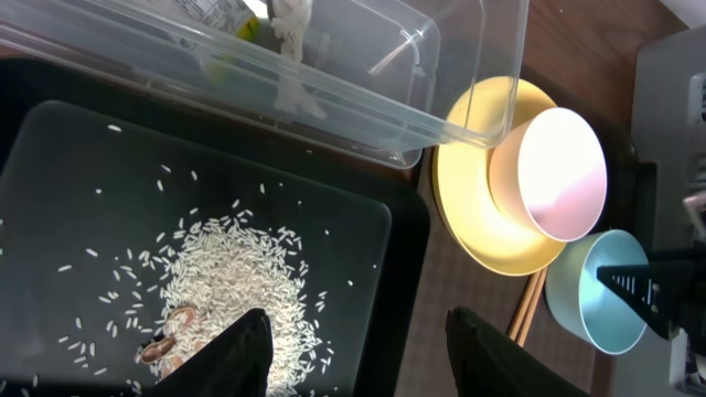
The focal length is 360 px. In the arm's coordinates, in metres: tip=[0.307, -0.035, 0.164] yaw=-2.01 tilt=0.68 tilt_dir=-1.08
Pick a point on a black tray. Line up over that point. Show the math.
Black tray: pixel (35, 83)
Going straight down, the gripper lands at: (247, 262)
Offset right in the image ≈ -0.117 m
Offset up in the image ≈ 0.100 m
Image right, in the arm's axes = (cos(yaw), sin(yaw)) = (cos(-2.01), sin(-2.01)) = (-0.425, -0.905)
Image up, in the arm's axes = (-sin(yaw), cos(yaw)) = (0.905, -0.425)
Move = offset right × image right + offset up × image up = -0.117 × (-0.425, -0.905) + 0.100 × (0.905, -0.425) = (0.140, 0.063) m
Goal = tip + move = (0.307, -0.035) + (0.140, 0.063) = (0.447, 0.028) m
Length of the move = √(0.140² + 0.063²) = 0.154 m
Lined up to begin with (within 0.02 m)? 0.154 ≥ 0.02, so no
